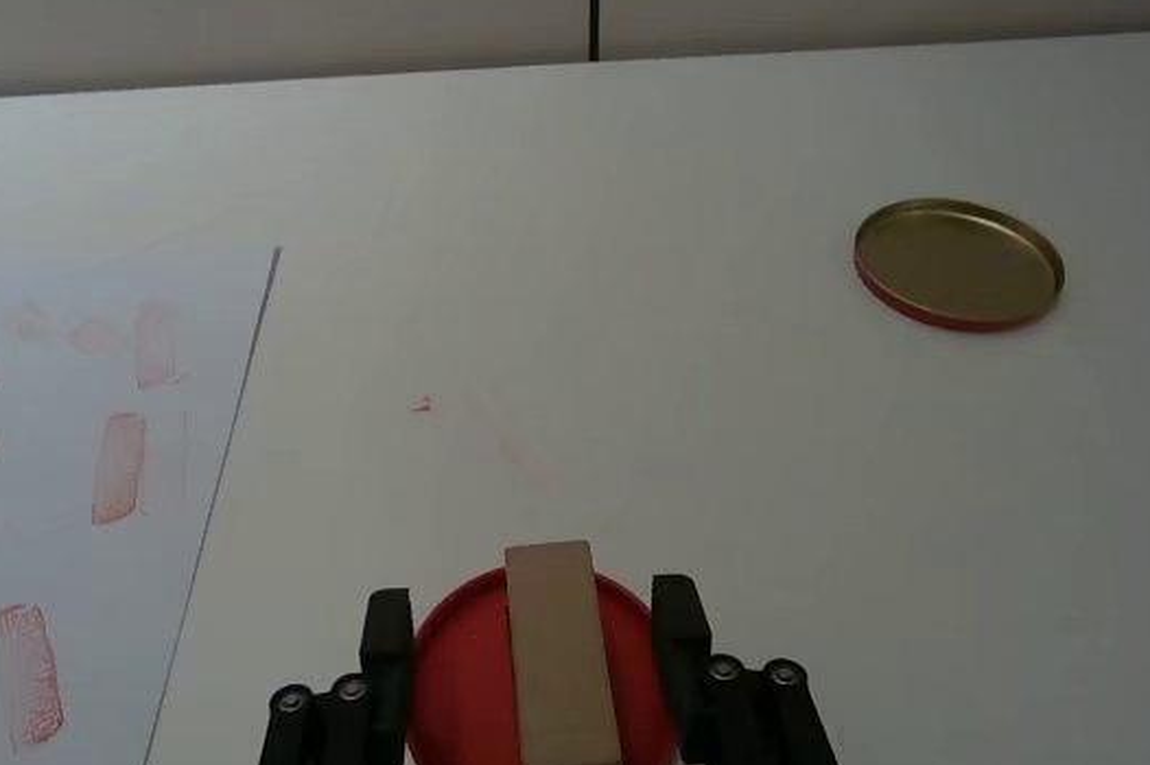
1. Would the brass-coloured lid near (x=958, y=261) make it through a 5 cm-wide passage?
no
2. Say the depth of the brass-coloured lid near (x=958, y=261).
roughly 28.6 cm
